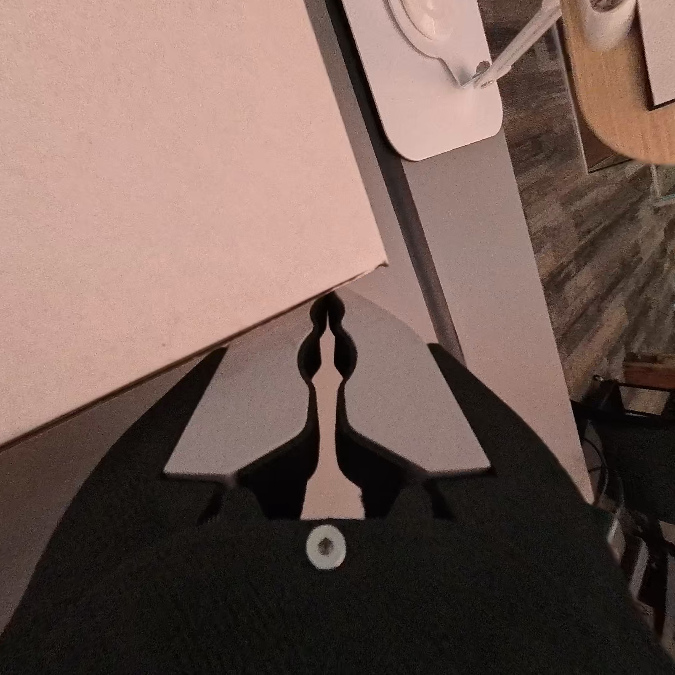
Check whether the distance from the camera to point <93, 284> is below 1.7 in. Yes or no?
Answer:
No
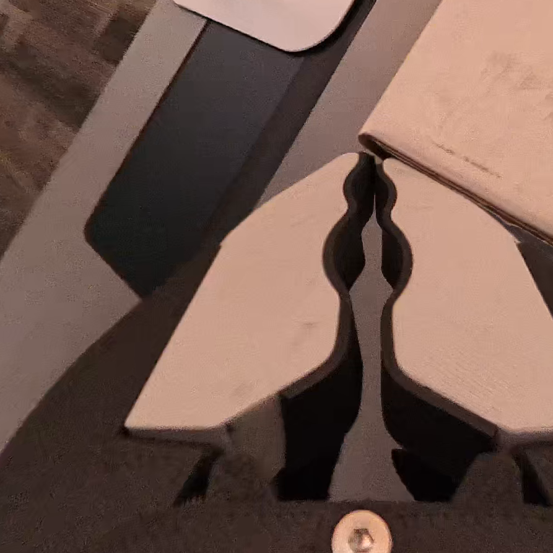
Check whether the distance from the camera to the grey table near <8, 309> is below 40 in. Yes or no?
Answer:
Yes
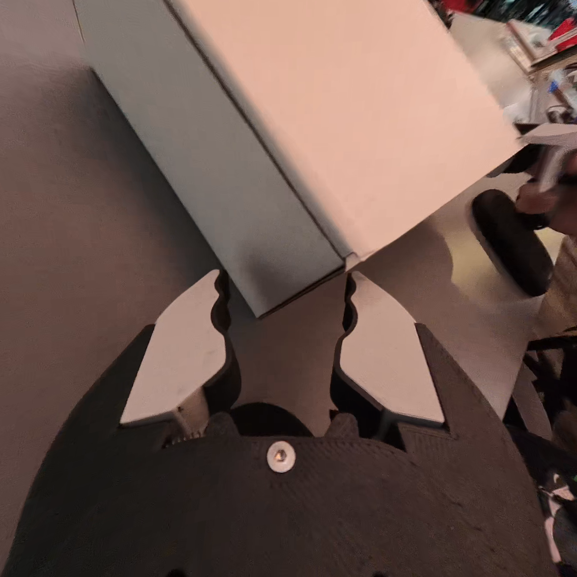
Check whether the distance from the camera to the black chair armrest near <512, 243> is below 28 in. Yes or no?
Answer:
Yes
